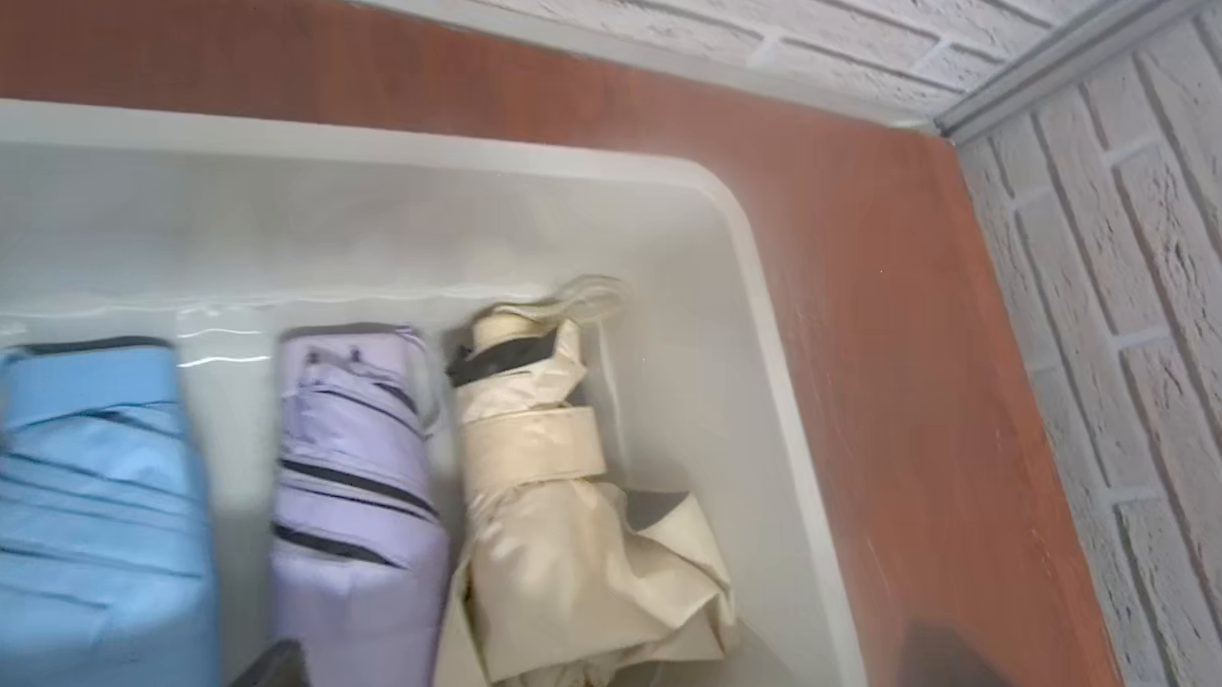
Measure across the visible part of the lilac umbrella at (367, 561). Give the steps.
Actual size ≈ 6.8 cm
Edges: (271, 561), (451, 561)
Apparent size = 451 - 271 = 180 px
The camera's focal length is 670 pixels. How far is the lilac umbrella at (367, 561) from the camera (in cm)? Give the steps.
Distance = focal length × actual size / apparent size = 670 × 6.8 / 180 = 25.3 cm
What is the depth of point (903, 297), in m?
0.55
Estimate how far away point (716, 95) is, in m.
0.52
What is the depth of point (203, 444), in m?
0.28
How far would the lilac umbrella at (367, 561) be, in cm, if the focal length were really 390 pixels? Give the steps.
Distance = focal length × actual size / apparent size = 390 × 6.8 / 180 = 14.7 cm
